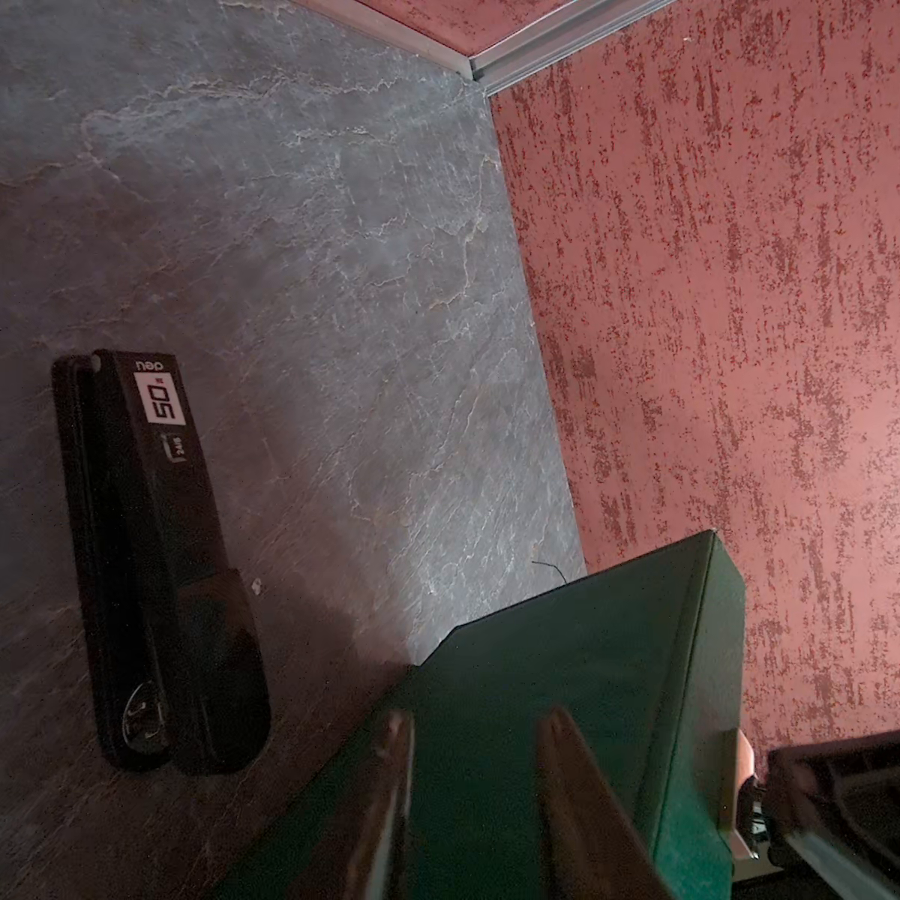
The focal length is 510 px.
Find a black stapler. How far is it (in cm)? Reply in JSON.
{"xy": [175, 664], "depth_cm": 17.1}
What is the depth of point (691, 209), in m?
0.557
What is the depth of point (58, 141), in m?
0.195
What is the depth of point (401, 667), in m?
0.346
